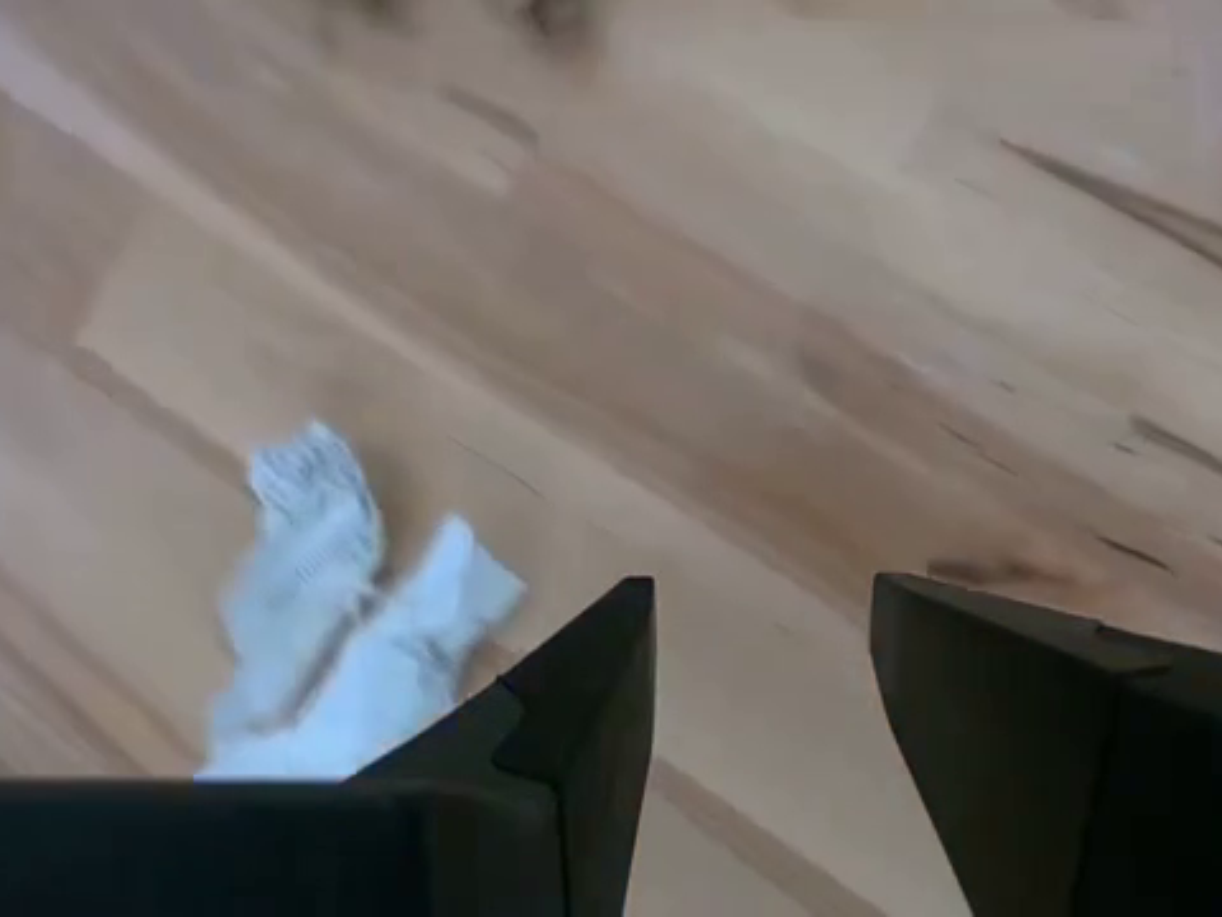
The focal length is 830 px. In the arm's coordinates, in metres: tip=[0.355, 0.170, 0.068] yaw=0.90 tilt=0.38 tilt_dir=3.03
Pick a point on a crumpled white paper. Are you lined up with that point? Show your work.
Crumpled white paper: at (342, 615)
Where the gripper would land: (805, 536)
Offset right in the picture: about -0.107 m
Offset up in the picture: about -0.020 m
Picture right, in the arm's axes = (cos(yaw), sin(yaw)) = (cos(0.90), sin(0.90)) = (0.622, 0.783)
Picture up, in the arm's axes = (-sin(yaw), cos(yaw)) = (-0.783, 0.622)
Move = offset right * picture right + offset up * picture up = -0.107 * (0.622, 0.783) + (-0.020) * (-0.783, 0.622) = (-0.051, -0.096) m
Target = tip + move = (0.355, 0.170) + (-0.051, -0.096) = (0.304, 0.074) m
Distance to move = sqrt((-0.051)^2 + (-0.096)^2) = 0.109 m
Lined up (within 0.02 m)? 0.109 >= 0.02, so no
